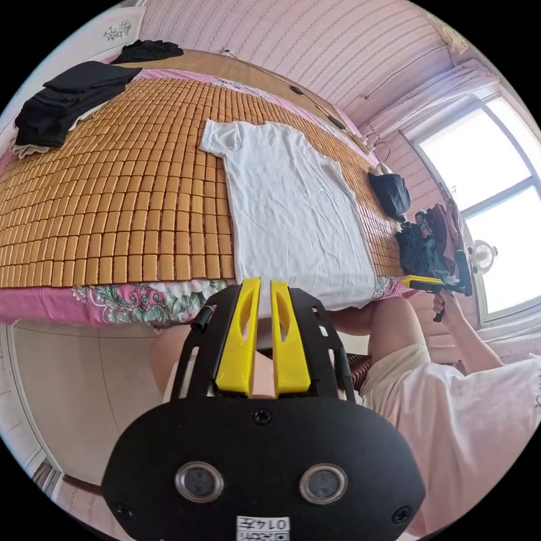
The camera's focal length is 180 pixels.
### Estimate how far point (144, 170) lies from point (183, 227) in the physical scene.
Just about 167 mm.

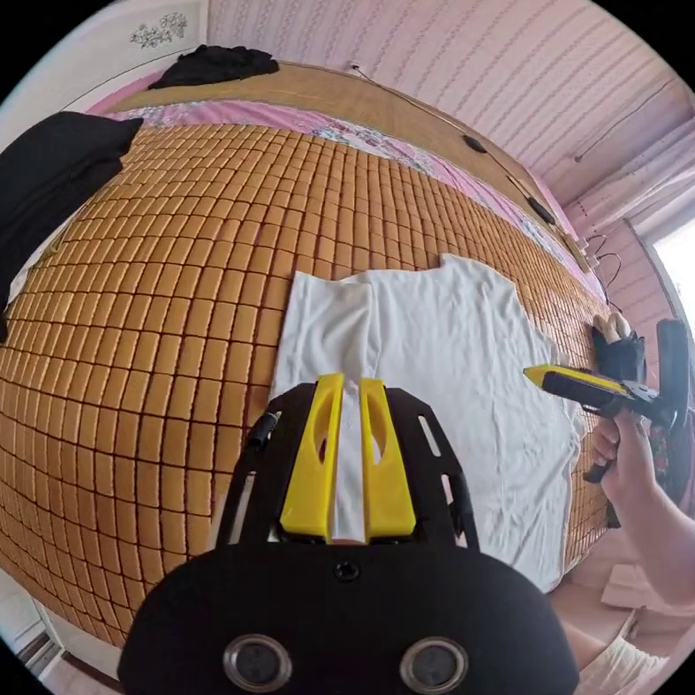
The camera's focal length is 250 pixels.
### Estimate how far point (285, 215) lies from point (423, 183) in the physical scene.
Just about 369 mm.

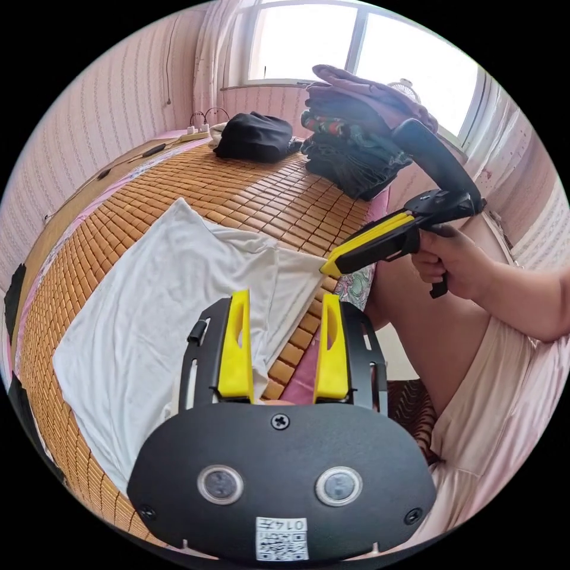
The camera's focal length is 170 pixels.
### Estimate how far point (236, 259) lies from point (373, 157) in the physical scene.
Just about 450 mm.

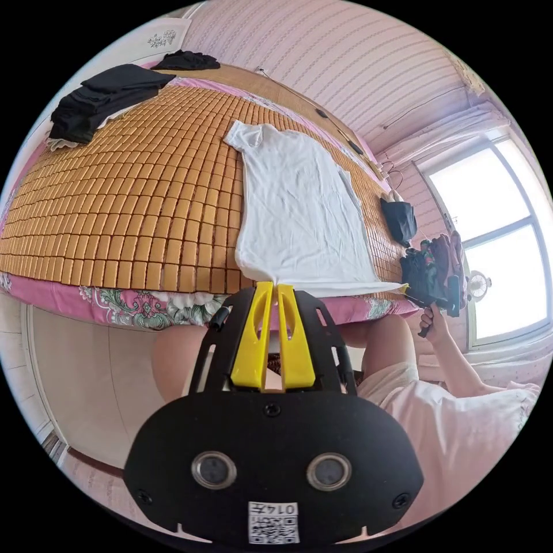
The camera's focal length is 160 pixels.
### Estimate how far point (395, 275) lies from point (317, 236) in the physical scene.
Just about 563 mm.

